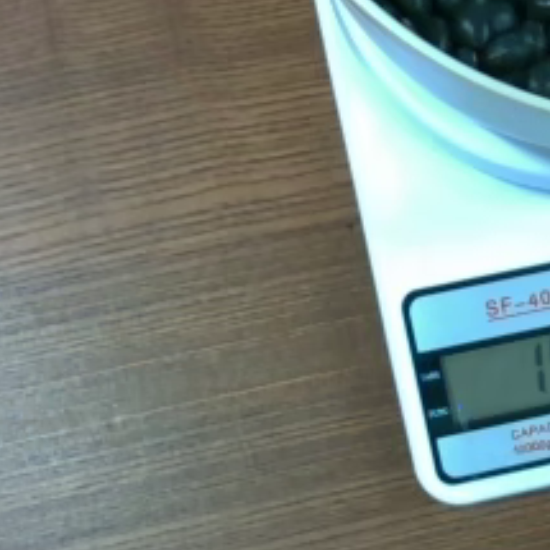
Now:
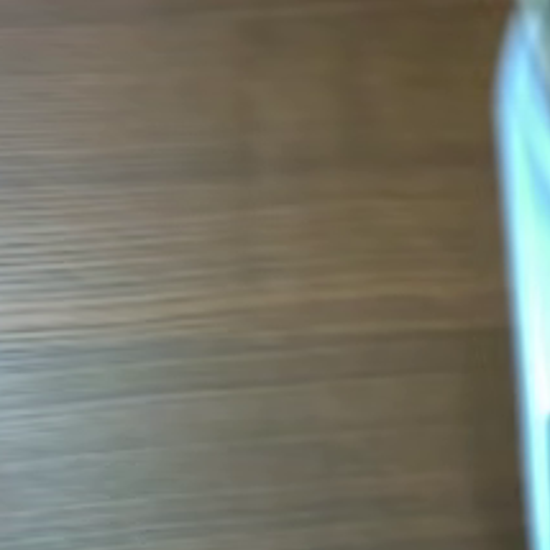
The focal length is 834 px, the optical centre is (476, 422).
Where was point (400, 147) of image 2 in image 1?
[220, 43]
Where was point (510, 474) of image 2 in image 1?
[381, 369]
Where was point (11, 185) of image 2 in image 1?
out of view
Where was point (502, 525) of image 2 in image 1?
[380, 422]
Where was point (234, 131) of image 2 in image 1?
[44, 51]
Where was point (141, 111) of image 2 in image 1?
out of view
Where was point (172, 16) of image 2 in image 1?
out of view
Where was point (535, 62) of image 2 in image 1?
out of view
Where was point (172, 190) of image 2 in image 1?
out of view
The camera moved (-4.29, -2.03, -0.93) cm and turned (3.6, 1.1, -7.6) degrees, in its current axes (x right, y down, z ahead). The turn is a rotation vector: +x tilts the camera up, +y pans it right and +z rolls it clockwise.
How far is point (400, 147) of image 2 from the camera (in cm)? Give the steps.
Match in image 1: (220, 43)
Lens distortion: small
With the camera's turn undone = (220, 43) rotated by (-3.6, -1.1, 7.6) degrees = (258, 72)
Shift in x = 258 - 400 = -142 px
Pixels from centre = 258 - 476 = -218 px
Depth = (focal length * move right - pixels from centre * move ahead) / shift = (834 * (-4.29) - (-218) * (-0.93)) / (-142) = (-3577.86 - 202.74) / (-142) = -3780.6 / (-142) = 26.6 cm
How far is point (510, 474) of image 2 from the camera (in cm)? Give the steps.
Match in image 1: (381, 369)
Lens distortion: small
With the camera's turn undone = (381, 369) rotated by (-3.6, -1.1, 7.6) degrees = (369, 408)
Shift in x = 369 - 510 = -141 px
Pixels from centre = 369 - 476 = -107 px
Depth = (focal length * move right - pixels from centre * move ahead) / shift = (834 * (-4.29) - (-107) * (-0.93)) / (-141) = (-3577.86 - 99.51) / (-141) = -3677.37 / (-141) = 26.1 cm
